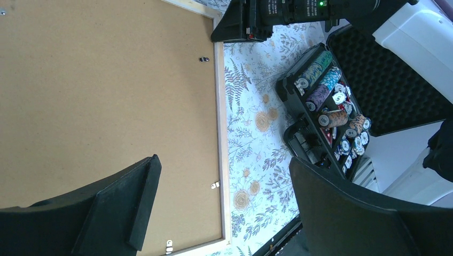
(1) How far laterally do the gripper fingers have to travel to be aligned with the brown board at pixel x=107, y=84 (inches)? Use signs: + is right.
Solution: -6.7
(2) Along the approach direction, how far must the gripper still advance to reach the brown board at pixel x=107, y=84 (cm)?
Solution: 17.9
